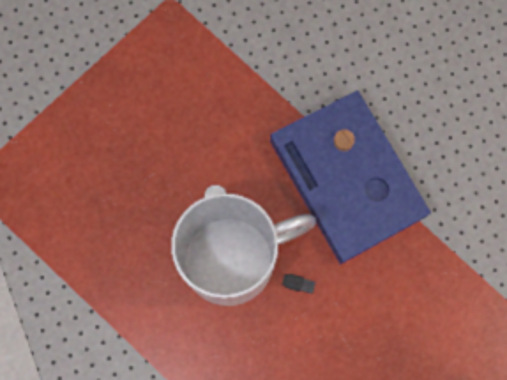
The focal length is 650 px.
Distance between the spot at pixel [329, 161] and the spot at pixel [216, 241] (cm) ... 13.3
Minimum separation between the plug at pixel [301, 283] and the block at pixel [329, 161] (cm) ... 3.0
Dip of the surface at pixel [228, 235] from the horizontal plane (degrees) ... 0
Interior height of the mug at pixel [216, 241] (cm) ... 8.5
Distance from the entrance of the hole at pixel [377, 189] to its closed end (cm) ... 0.7
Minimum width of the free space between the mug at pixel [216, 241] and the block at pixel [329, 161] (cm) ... 1.6
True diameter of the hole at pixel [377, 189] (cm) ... 2.4
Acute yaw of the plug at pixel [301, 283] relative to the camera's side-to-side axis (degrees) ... 16
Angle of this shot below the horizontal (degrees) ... 75
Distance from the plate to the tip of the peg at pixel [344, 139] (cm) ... 0.8
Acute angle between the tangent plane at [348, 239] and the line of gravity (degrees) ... 90
